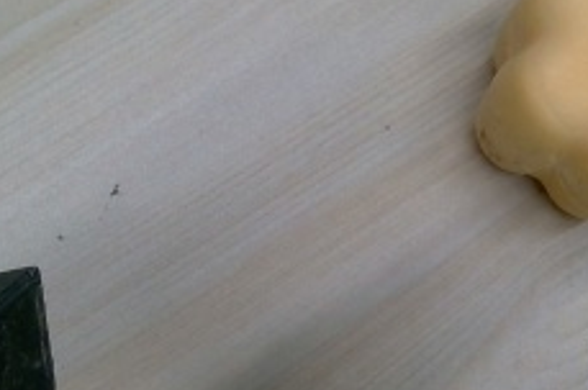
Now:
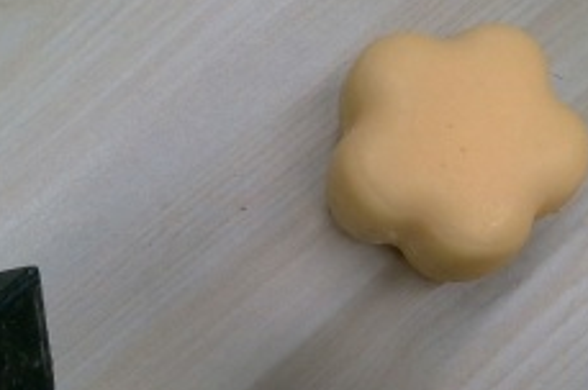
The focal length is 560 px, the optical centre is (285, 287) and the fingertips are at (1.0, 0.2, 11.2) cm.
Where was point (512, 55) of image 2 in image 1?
out of view
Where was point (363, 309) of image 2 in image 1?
[495, 241]
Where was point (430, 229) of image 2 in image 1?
out of view
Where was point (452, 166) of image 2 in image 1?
out of view
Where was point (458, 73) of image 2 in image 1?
out of view
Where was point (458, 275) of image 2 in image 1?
out of view
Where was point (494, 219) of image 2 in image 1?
out of view
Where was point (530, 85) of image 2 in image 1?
out of view
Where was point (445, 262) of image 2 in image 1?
out of view
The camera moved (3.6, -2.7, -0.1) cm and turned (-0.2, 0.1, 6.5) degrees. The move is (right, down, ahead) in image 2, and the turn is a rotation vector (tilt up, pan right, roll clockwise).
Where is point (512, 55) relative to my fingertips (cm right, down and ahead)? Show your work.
In image 1: out of view, so can't triangulate
Depth ≈ 13.7 cm
Right of the camera = (x - centre x) · depth / focal length = (512 - 285) · 13.7 / 560 = 5.6 cm
Down from the camera = (y - centre y) · depth / focal length = (55 - 287) · 13.7 / 560 = -5.7 cm
From the fingertips = (right, down, depth) - fingertips = (5.6, -5.7, 13.7) - (1.0, 0.2, 11.2) = (4.6, -5.9, 2.5) cm
Between the fingers? no
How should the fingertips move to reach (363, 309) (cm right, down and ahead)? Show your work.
In image 1: (495, 241)
Lens distortion: small
Corrected for the turn = (495, 241) rotated by (0.2, -0.1, -6.5) degrees = (487, 216)
Parallax in x = 487 - 363 = 124 px
Pixels from centre = 487 - 285 = 202 px
Depth = (focal length · move right - pixels from centre · move ahead) / parallax = (560 · 3.6 - 202 · (-0.1)) / 124 = (2016 - (-20.2)) / 124 = 2036.2 / 124 = 16.4 cm
Right of the camera = (x - centre x) · depth / focal length = (363 - 285) · 16.4 / 560 = 2.3 cm
Down from the camera = (y - centre y) · depth / focal length = (309 - 287) · 16.4 / 560 = 0.6 cm
From the fingertips = (right, down, depth) - fingertips = (2.3, 0.6, 16.4) - (1.0, 0.2, 11.2) = (1.3, 0.4, 5.2) cm
Between the fingers? no
